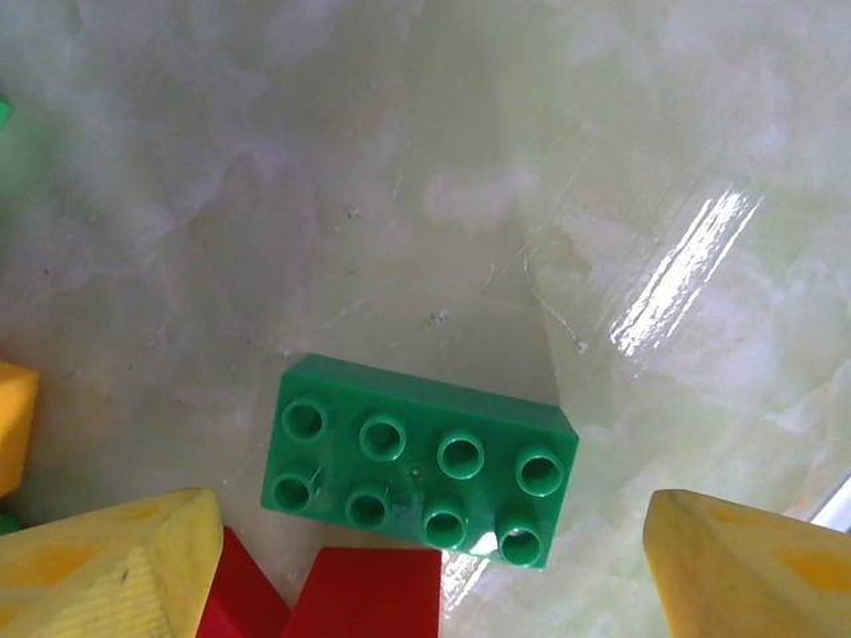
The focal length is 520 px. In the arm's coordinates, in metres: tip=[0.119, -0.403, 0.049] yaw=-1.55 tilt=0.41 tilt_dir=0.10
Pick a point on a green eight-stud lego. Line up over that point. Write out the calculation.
Green eight-stud lego: pixel (419, 459)
Spot straight below the gripper: (434, 450)
Gap right in the image ≈ -0.004 m
Gap up in the image ≈ -0.002 m
Image right, in the arm's axes = (cos(yaw), sin(yaw)) = (cos(-1.55), sin(-1.55)) = (0.021, -1.000)
Image up, in the arm's axes = (-sin(yaw), cos(yaw)) = (1.000, 0.021)
Move = gap right × image right + gap up × image up = -0.004 × (0.021, -1.000) + (-0.002) × (1.000, 0.021) = (-0.002, 0.004) m
New position = tip + move = (0.119, -0.403) + (-0.002, 0.004) = (0.117, -0.399) m
Distance to move = √((-0.002)² + 0.004²) = 0.004 m
Lined up before moving (within 0.02 m)? 0.004 < 0.02, so yes
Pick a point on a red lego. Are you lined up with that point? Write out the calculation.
Red lego: pixel (372, 592)
Spot straight below the gripper: (434, 450)
Gap right in the image ≈ -0.014 m
Gap up in the image ≈ -0.034 m
Image right, in the arm's axes = (cos(yaw), sin(yaw)) = (cos(-1.55), sin(-1.55)) = (0.021, -1.000)
Image up, in the arm's axes = (-sin(yaw), cos(yaw)) = (1.000, 0.021)
Move = gap right × image right + gap up × image up = -0.014 × (0.021, -1.000) + (-0.034) × (1.000, 0.021) = (-0.034, 0.013) m
New position = tip + move = (0.119, -0.403) + (-0.034, 0.013) = (0.085, -0.390) m
Distance to move = √((-0.034)² + 0.013²) = 0.036 m
Lined up (within 0.02 m)? 0.036 ≥ 0.02, so no
